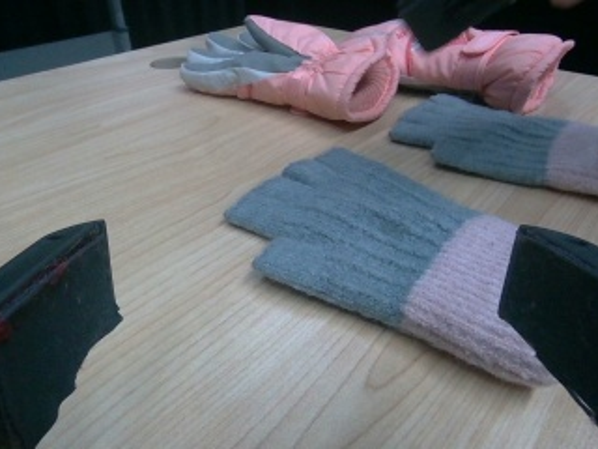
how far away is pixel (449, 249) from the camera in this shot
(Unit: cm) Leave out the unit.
17.4
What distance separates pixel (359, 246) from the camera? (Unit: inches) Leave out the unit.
7.3
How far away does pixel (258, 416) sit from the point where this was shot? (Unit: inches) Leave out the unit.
5.2
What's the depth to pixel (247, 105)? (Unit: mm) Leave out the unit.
346
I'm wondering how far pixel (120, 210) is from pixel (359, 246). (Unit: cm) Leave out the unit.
13.3
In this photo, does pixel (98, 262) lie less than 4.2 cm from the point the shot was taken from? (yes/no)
no
